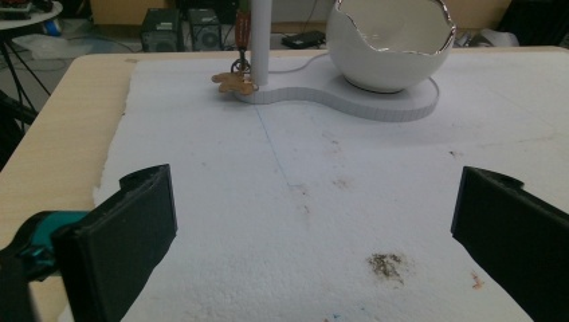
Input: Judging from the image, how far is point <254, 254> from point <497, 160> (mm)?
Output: 249 mm
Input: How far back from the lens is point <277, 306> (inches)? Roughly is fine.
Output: 6 in
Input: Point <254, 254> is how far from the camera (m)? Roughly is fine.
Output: 0.18 m
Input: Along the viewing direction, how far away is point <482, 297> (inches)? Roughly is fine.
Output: 7 in
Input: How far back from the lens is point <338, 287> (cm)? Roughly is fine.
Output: 17 cm
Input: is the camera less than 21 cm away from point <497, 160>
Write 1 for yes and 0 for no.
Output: 0
